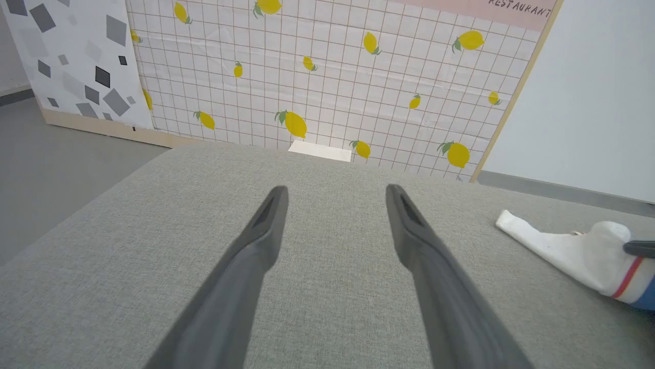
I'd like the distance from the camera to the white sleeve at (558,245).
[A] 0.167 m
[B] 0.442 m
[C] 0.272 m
[C] 0.272 m
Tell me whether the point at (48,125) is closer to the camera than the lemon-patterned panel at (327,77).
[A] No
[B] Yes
[A] No
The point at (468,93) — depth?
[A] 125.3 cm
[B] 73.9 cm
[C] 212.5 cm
[B] 73.9 cm
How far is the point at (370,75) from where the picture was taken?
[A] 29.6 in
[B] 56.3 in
[A] 29.6 in
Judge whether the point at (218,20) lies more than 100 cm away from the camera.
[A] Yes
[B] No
[B] No
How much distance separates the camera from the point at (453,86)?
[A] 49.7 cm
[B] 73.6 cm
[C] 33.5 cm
[B] 73.6 cm
